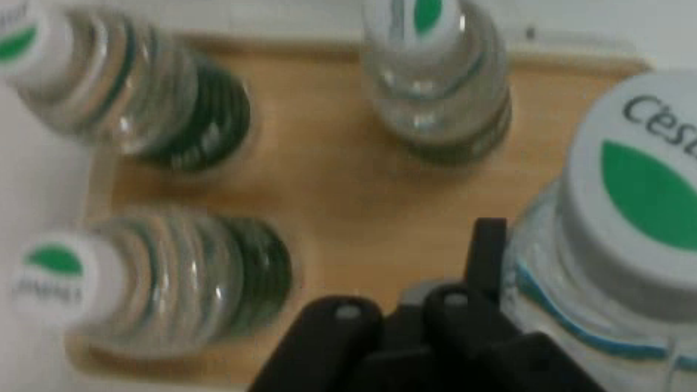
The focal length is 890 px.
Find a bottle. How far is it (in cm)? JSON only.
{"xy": [163, 280], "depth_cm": 32.0}
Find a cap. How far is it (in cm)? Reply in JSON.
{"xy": [68, 283], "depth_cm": 28.9}
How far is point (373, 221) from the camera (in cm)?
46.4
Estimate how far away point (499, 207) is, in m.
0.460
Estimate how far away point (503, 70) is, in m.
0.360
